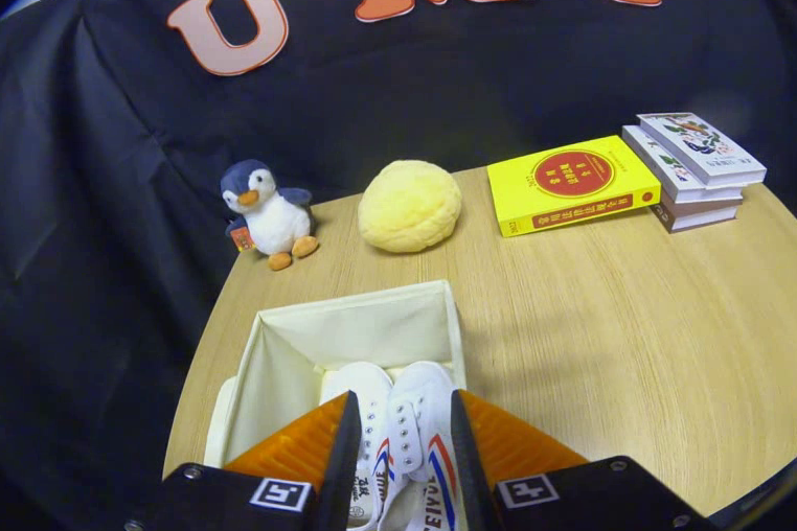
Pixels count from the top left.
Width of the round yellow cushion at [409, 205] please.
Roughly 155 mm.
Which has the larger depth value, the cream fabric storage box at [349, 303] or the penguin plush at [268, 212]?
The penguin plush.
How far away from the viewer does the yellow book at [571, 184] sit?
About 475 mm from the camera.
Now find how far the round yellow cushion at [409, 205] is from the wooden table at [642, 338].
About 369 mm, straight-line.
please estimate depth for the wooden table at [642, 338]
Roughly 318 mm.
